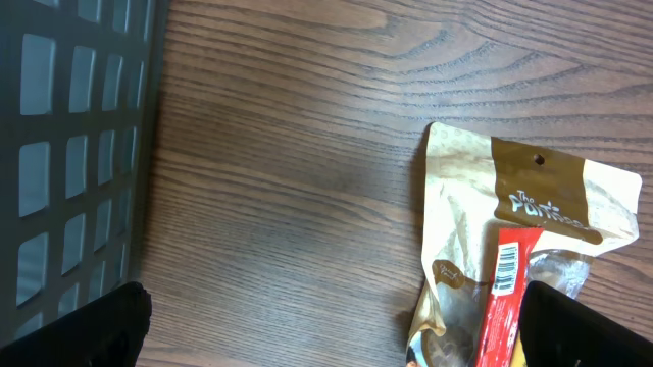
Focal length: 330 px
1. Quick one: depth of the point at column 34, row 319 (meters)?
0.135 meters
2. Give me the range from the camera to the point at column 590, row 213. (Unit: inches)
8.6 inches
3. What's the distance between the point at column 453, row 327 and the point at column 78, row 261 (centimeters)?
23.7 centimeters
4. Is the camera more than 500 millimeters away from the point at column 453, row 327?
no
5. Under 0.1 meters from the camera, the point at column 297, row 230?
no
